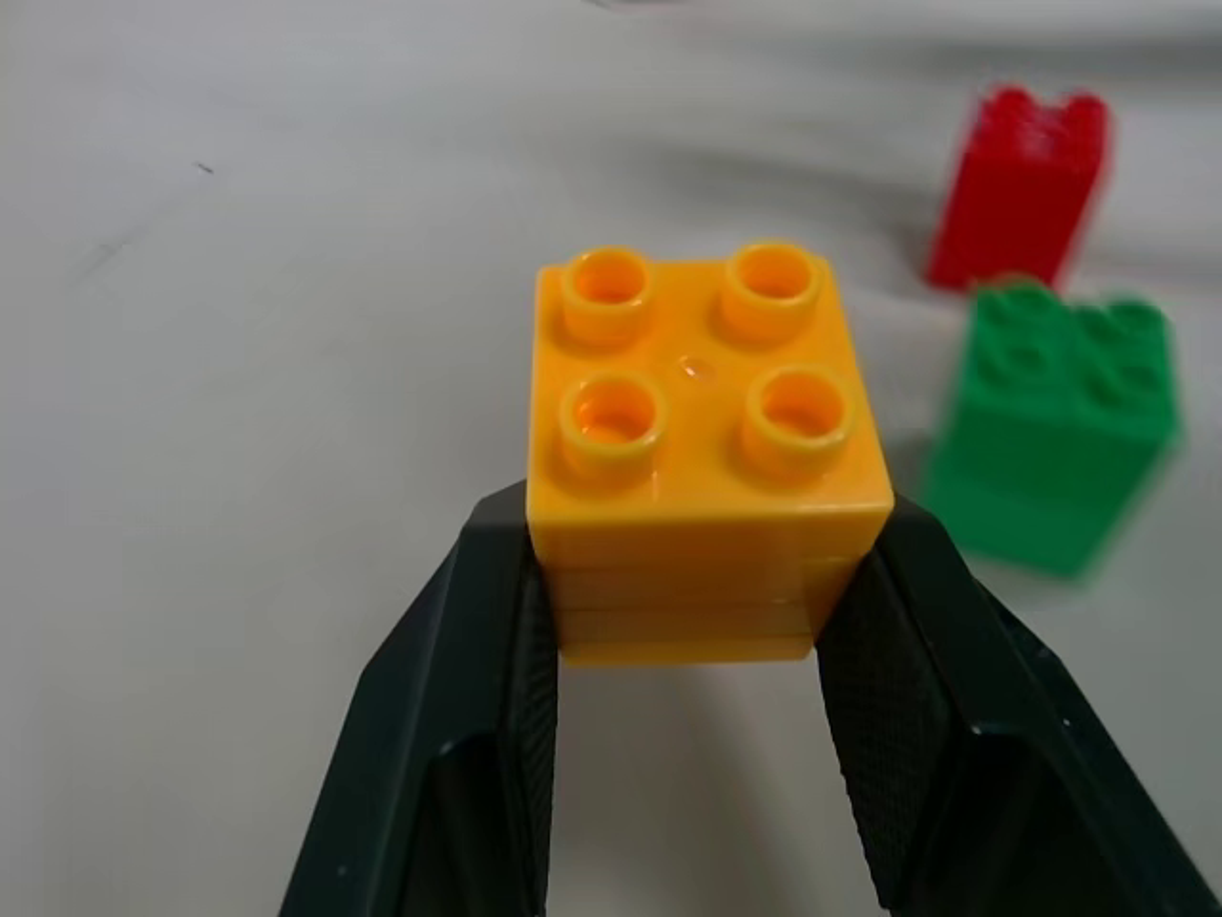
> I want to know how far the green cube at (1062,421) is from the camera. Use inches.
Estimated at 4.4 inches.
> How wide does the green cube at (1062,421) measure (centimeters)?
About 3.1 centimeters, judging by the image.
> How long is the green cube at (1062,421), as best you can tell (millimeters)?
I'd say 45 millimeters.
